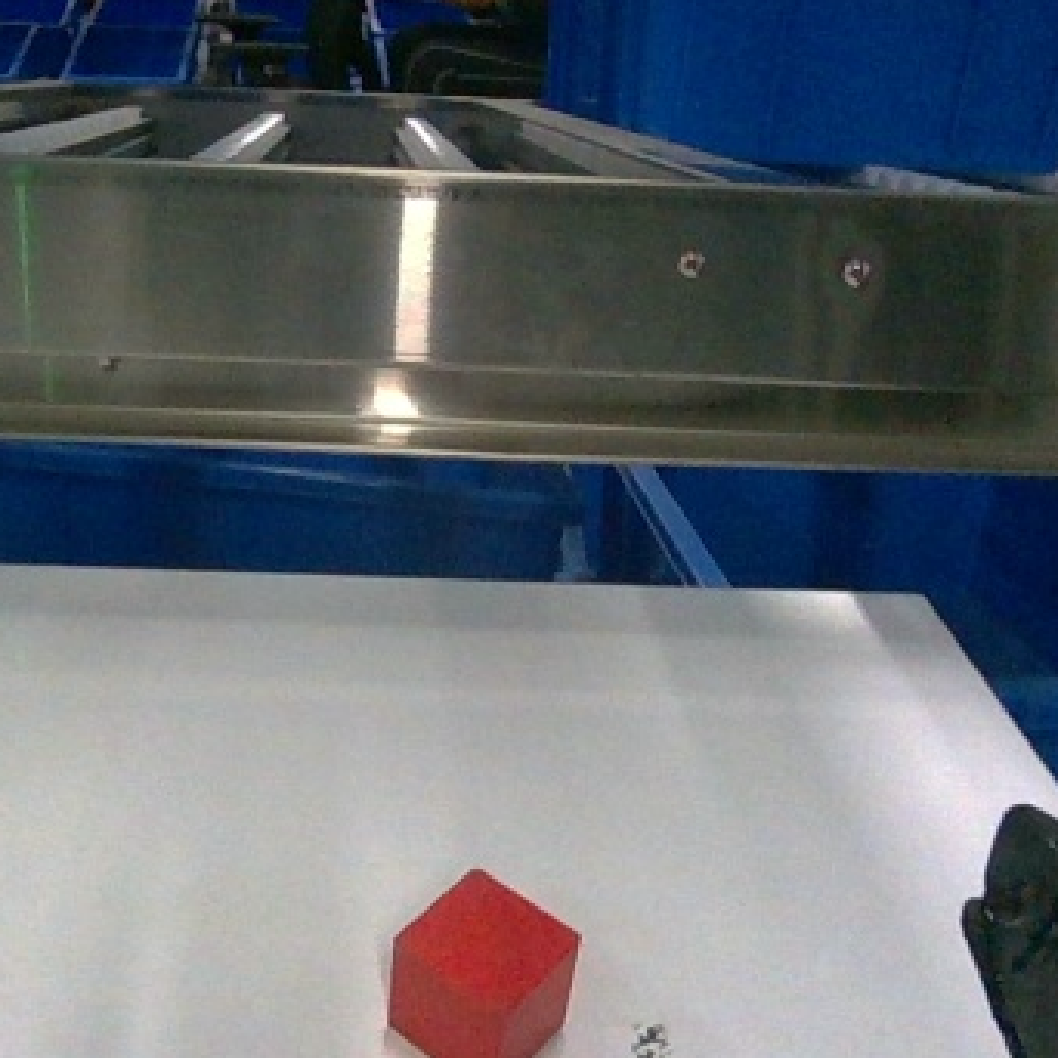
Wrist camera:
Give a pixel on a white tabletop, and its distance along the optical axis in centimetres. Don't guess: give "can't see it" if it isn't shown.
column 112, row 719, 45.2cm
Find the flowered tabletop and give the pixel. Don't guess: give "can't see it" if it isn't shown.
can't see it
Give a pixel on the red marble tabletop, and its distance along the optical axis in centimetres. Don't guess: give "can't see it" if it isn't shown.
can't see it
